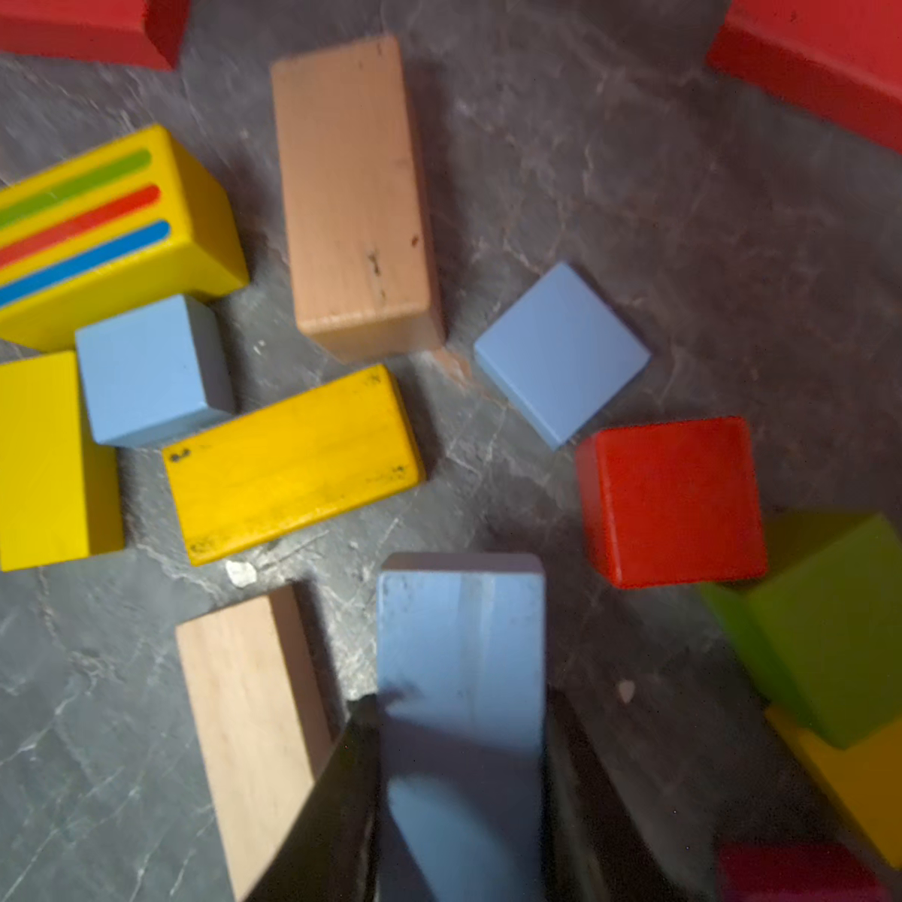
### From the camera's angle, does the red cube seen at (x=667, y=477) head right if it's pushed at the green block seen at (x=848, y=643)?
yes

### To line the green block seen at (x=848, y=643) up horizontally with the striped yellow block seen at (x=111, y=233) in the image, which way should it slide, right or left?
left

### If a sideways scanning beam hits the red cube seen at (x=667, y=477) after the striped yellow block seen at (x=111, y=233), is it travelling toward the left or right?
right

